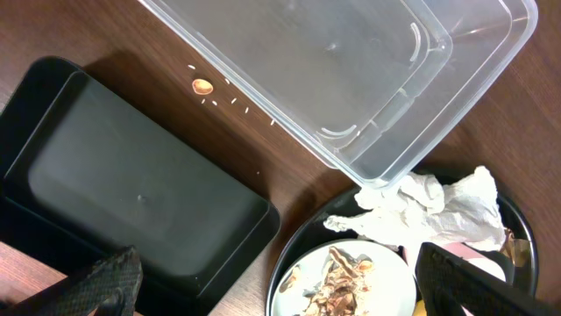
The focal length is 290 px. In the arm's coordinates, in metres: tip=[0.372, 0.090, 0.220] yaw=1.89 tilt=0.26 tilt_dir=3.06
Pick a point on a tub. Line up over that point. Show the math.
Tub: pixel (351, 79)
Going straight down, the gripper lands at: (259, 144)
Gap right in the image ≈ 0.101 m
Gap up in the image ≈ 0.072 m
Image right, in the arm's axes = (cos(yaw), sin(yaw)) = (cos(1.89), sin(1.89)) = (-0.314, 0.949)
Image up, in the arm's axes = (-sin(yaw), cos(yaw)) = (-0.949, -0.314)
Move = gap right · image right + gap up · image up = 0.101 · (-0.314, 0.949) + 0.072 · (-0.949, -0.314) = (-0.100, 0.073) m
Target = tip + move = (0.372, 0.090) + (-0.100, 0.073) = (0.272, 0.163) m
Distance to move = √((-0.100)² + 0.073²) = 0.124 m
Already lined up (within 0.02 m)? 0.124 ≥ 0.02, so no
